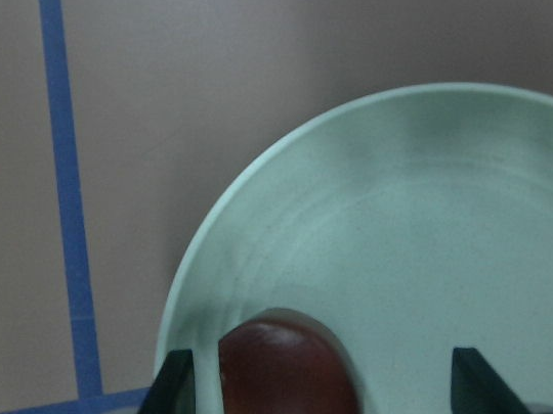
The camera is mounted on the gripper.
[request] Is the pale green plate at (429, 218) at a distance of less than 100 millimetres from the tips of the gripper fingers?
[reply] yes
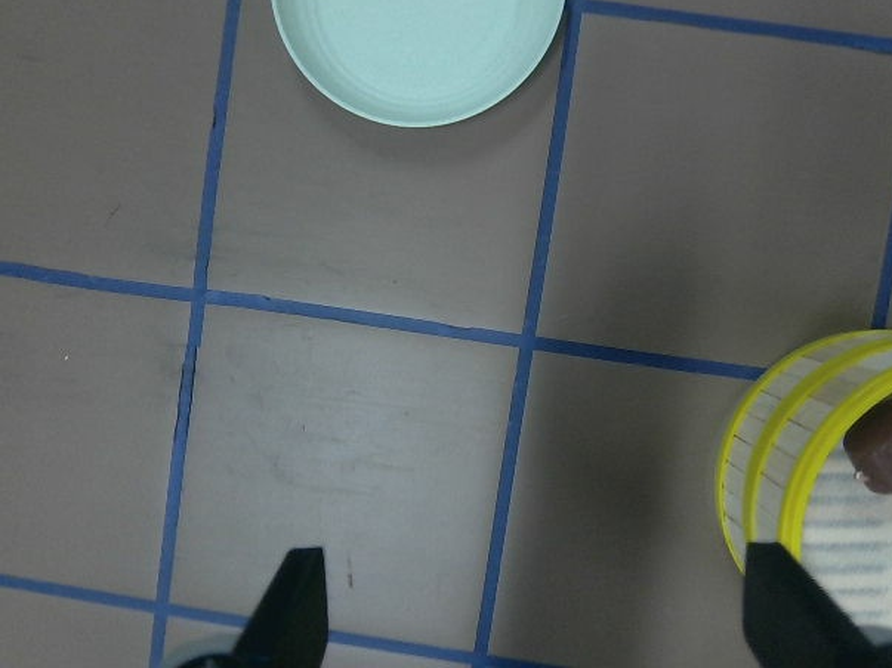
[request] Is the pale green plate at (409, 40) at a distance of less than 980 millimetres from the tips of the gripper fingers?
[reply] yes
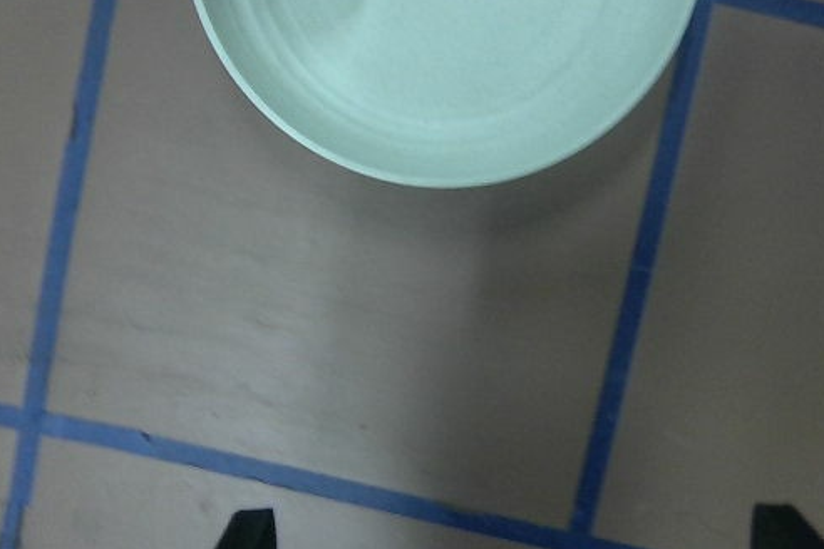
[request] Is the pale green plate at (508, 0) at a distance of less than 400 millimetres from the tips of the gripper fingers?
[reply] yes
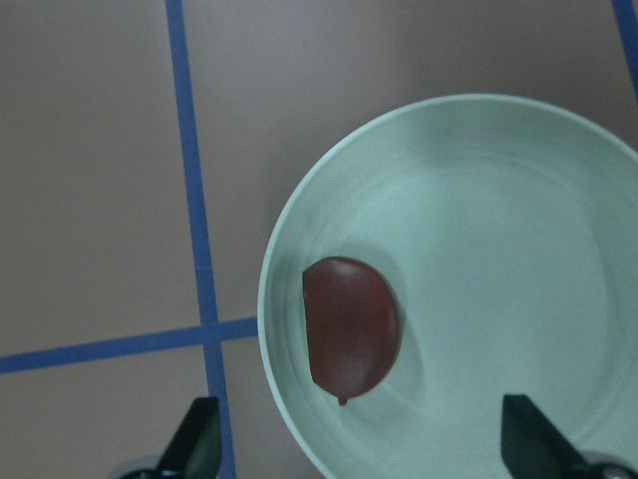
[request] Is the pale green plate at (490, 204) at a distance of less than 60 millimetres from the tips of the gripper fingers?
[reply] no
